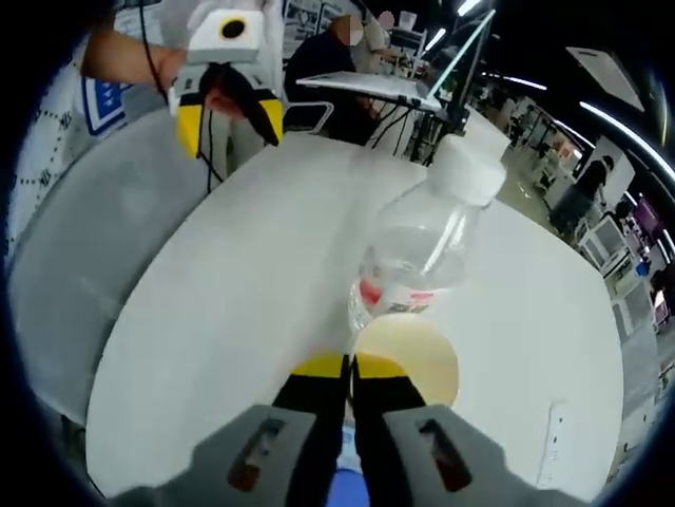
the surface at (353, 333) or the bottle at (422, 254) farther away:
surface at (353, 333)
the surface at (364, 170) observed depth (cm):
37.7
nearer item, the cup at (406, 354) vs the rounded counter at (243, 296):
cup
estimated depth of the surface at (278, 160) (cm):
36.0
